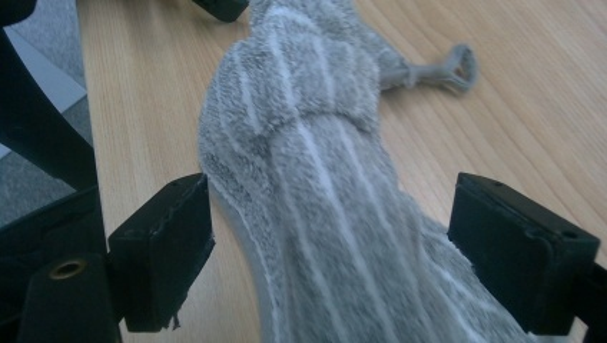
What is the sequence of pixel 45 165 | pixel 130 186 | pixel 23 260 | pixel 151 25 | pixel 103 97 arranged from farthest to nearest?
1. pixel 45 165
2. pixel 23 260
3. pixel 151 25
4. pixel 103 97
5. pixel 130 186

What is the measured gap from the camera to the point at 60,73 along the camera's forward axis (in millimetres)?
873

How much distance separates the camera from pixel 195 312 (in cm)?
14.7

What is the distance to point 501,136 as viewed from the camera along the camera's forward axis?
0.539ft

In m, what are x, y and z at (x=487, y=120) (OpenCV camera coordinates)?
(0.100, -0.027, 0.168)

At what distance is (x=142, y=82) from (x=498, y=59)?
0.221 m

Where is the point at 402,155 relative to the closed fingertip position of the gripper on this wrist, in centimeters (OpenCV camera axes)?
(4.5, -1.5, 5.4)

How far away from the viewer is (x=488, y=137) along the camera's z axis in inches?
6.48

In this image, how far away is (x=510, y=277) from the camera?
7.2 cm

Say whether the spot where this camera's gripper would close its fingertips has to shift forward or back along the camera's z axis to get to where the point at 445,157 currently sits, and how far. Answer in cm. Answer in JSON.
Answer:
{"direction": "forward", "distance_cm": 5.1}

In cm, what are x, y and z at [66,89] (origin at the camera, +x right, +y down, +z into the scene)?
(-69.5, -24.0, 90.7)

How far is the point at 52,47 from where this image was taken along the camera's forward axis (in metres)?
1.055

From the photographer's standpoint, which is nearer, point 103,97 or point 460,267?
point 460,267

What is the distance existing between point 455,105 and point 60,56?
1283 mm

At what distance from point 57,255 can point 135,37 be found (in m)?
0.192

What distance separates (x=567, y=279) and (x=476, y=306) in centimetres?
4.8

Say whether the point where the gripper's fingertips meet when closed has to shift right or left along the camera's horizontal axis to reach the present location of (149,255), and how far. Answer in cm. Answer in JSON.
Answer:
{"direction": "left", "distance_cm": 4.0}

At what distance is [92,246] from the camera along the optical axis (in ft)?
0.827

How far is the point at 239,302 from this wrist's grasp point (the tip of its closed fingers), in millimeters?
76

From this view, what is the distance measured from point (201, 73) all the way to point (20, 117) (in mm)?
223

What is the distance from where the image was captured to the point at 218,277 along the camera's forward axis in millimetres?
152

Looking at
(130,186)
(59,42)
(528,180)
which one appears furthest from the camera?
(59,42)

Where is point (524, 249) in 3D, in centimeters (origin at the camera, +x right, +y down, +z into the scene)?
(4.9, 1.7, 6.8)

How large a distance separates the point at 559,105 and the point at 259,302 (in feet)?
0.617

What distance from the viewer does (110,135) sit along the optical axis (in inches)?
7.45

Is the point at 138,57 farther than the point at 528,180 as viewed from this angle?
Yes

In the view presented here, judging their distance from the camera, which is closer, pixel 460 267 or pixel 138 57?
pixel 460 267
